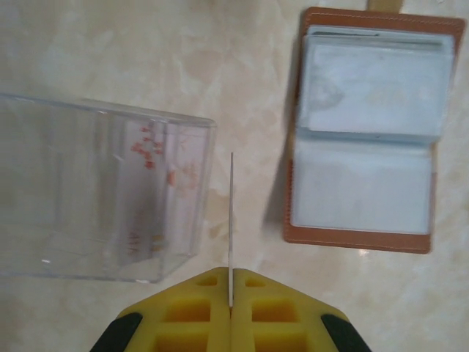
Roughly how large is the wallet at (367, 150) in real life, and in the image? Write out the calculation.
Real size ≈ 15.5 cm
Opposite edges: (356, 247), (384, 13)
Apparent size = √((384 − 356)² + (247 − 13)²) = 236 px
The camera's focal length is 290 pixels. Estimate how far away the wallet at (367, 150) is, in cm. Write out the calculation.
Distance from the camera = focal length × real size / apparent size = 290 × 15.5 / 236 = 19.0 cm
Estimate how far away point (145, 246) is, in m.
0.19
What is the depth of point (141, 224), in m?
0.18
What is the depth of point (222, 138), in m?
0.21
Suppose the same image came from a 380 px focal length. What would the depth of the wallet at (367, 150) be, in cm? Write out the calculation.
Distance from the camera = focal length × real size / apparent size = 380 × 15.5 / 236 = 25.0 cm
